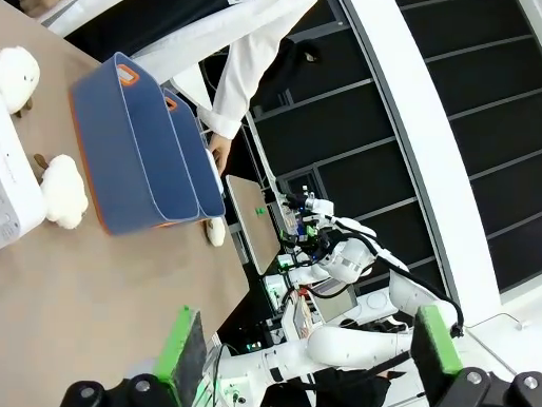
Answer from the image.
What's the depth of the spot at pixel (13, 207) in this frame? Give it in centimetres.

26.5 cm

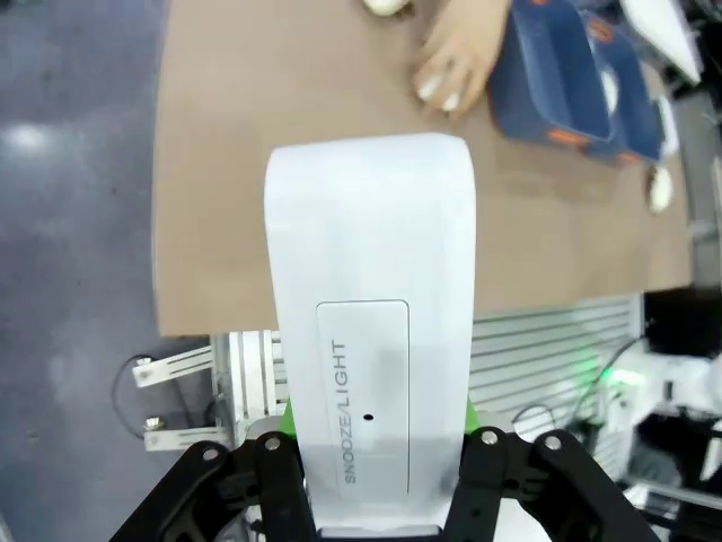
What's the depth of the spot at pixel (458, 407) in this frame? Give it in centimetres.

9.6 cm

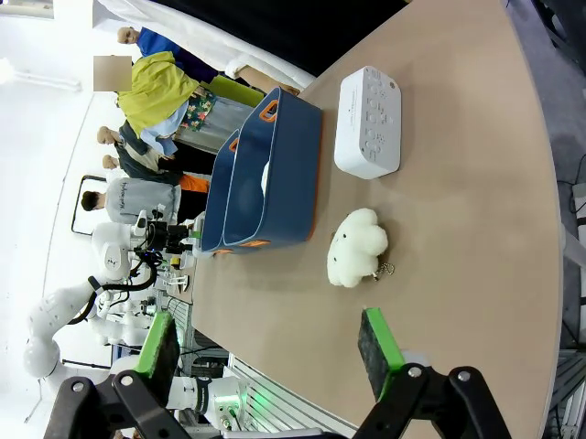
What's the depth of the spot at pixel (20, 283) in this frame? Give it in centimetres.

373.8 cm

